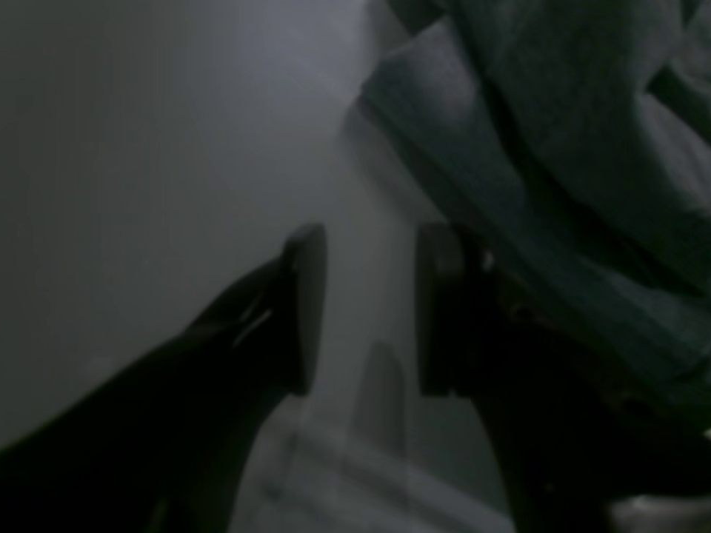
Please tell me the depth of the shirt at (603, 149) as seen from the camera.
129 mm
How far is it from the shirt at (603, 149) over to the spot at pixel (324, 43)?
107 mm
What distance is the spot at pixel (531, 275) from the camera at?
155 mm
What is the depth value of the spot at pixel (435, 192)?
156 mm
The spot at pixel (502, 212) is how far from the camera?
150 mm
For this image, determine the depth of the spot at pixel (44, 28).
133 mm
